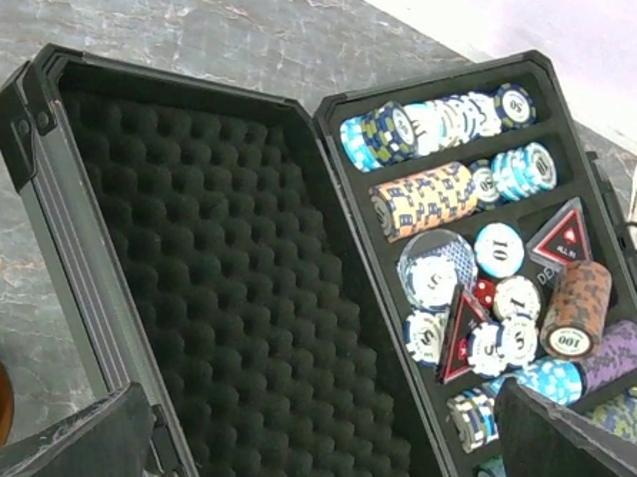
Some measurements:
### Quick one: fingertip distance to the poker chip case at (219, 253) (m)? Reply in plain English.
Straight-line range from the fingertips to the poker chip case at (219, 253): 0.199m.

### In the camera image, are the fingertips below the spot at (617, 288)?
Yes.

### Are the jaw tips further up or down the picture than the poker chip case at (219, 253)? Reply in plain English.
The jaw tips are further down in the picture.

